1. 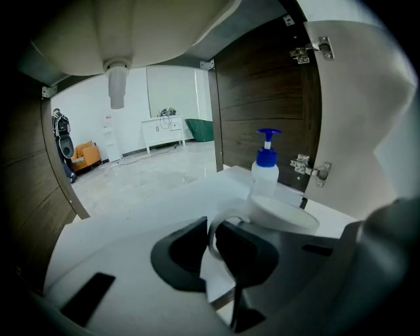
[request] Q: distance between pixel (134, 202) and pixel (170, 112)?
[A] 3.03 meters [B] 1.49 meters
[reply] A
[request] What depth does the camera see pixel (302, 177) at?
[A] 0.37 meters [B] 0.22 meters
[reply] B
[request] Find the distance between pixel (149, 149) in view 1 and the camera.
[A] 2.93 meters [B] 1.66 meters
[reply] A
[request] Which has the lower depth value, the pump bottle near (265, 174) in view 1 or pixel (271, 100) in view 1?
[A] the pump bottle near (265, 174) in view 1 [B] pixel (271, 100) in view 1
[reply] A
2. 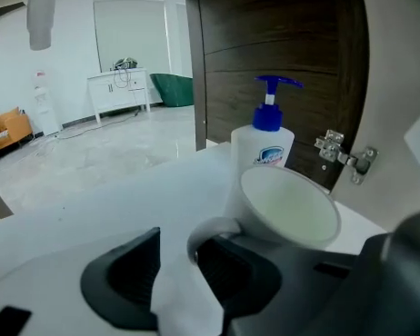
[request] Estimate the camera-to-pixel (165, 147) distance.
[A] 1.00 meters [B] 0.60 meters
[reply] A
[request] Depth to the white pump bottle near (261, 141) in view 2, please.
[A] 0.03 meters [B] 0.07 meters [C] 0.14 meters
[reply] C
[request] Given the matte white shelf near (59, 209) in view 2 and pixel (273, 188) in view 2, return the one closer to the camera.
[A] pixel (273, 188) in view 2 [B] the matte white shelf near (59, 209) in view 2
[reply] A
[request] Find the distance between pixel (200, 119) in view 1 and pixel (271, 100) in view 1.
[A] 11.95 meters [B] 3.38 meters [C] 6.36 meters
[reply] B
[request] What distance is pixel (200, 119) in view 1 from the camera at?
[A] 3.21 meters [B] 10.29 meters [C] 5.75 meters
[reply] A
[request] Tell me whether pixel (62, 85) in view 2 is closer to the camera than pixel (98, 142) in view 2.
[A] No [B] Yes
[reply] A
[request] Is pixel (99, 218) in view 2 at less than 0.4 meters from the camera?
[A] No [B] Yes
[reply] B
